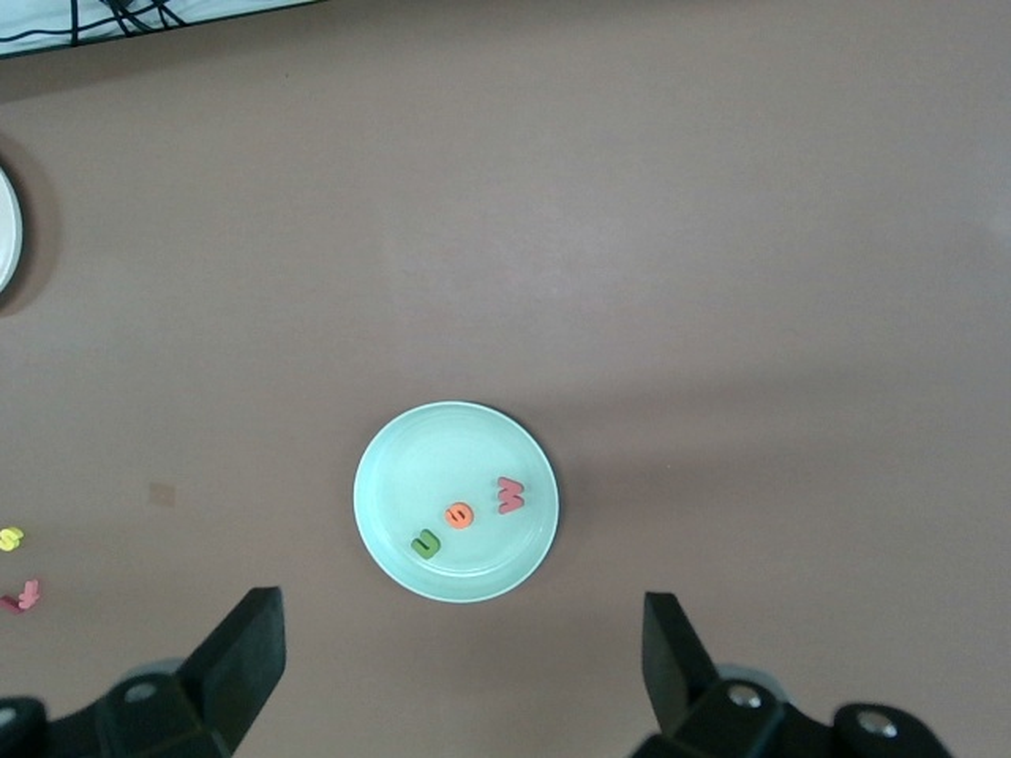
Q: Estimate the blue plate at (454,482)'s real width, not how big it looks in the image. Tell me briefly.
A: The blue plate at (454,482) is roughly 19.8 cm across.
